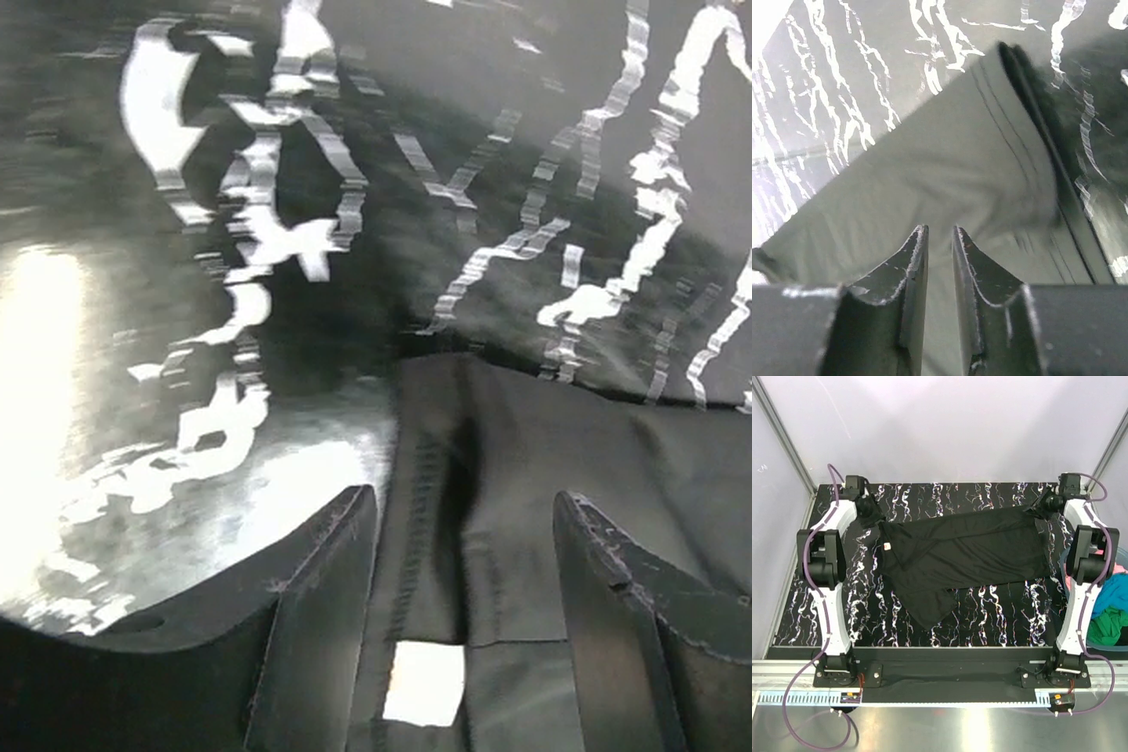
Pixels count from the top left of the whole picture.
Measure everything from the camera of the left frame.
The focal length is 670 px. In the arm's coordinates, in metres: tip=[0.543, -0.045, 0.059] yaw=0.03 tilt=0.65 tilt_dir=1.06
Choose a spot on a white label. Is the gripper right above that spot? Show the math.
White label: at (422, 683)
Where the gripper would land: (412, 444)
Gap right in the picture: about 0.002 m
Gap up in the picture: about -0.084 m
Picture right, in the arm's axes = (cos(yaw), sin(yaw)) = (cos(0.03), sin(0.03)) = (1.000, 0.030)
Picture up, in the arm's axes = (-sin(yaw), cos(yaw)) = (-0.030, 1.000)
Move = gap right * picture right + gap up * picture up = 0.002 * (1.000, 0.030) + (-0.084) * (-0.030, 1.000) = (0.005, -0.084) m
New position = tip + move = (0.543, -0.045) + (0.005, -0.084) = (0.548, -0.129) m
Length of the move = sqrt(0.005^2 + (-0.084)^2) = 0.084 m
Lined up (within 0.02 m)? 0.084 >= 0.02, so no
